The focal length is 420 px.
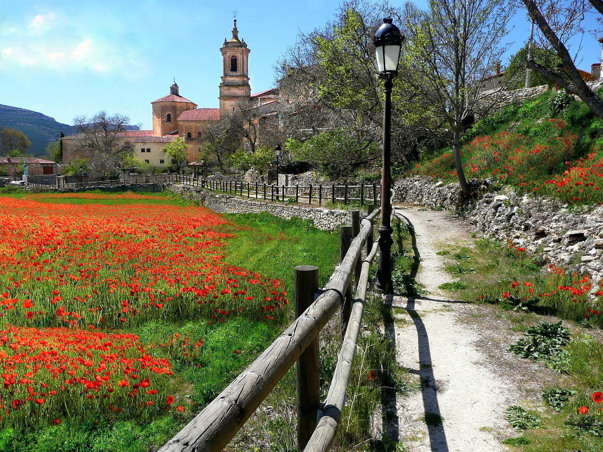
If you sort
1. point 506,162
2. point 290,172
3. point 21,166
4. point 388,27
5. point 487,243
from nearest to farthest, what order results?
point 388,27
point 487,243
point 506,162
point 290,172
point 21,166

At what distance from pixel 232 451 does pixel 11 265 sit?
765cm

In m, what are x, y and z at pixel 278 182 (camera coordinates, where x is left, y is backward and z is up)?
(1.77, -31.97, 3.33)

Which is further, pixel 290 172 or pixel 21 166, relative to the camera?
pixel 21 166

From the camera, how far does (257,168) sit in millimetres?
40719

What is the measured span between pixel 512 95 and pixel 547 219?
47.3 ft

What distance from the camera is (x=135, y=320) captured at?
261 inches

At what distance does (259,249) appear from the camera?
44.2ft

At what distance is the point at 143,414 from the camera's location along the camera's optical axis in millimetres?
4152

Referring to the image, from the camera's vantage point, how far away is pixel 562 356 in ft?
15.6

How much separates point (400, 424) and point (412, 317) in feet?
8.83

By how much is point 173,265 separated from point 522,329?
6.96m

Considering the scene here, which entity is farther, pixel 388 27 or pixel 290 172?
pixel 290 172

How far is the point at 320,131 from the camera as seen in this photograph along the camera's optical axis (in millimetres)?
31109

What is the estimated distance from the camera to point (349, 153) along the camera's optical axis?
24.2 metres

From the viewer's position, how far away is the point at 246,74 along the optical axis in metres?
75.2

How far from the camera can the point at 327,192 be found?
867 inches

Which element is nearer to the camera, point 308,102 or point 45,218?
point 45,218

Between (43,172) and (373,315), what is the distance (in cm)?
8725

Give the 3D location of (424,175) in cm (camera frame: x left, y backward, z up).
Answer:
(-646, -2217, 265)

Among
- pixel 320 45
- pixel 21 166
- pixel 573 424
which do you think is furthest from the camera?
pixel 21 166

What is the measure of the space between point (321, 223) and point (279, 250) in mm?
5210

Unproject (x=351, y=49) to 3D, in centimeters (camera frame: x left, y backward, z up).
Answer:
(-259, -2167, 911)
